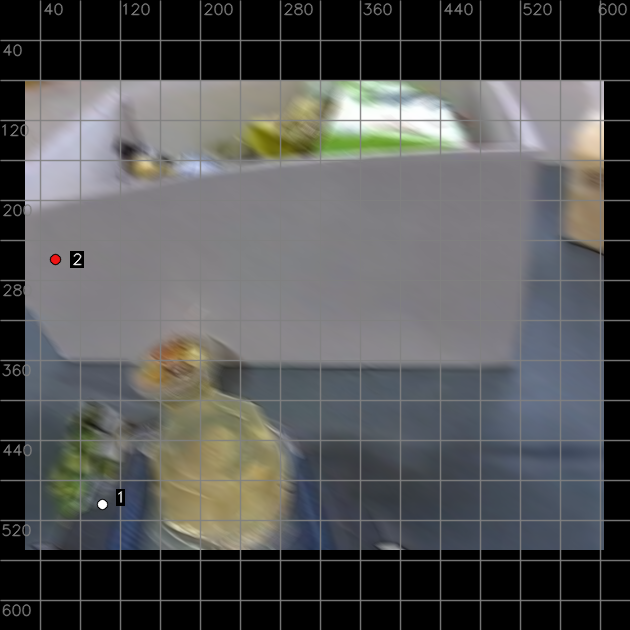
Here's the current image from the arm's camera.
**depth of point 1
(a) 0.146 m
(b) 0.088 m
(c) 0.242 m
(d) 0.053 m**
(b)

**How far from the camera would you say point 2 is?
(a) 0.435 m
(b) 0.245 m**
(b)

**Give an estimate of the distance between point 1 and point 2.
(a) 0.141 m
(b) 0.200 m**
(b)

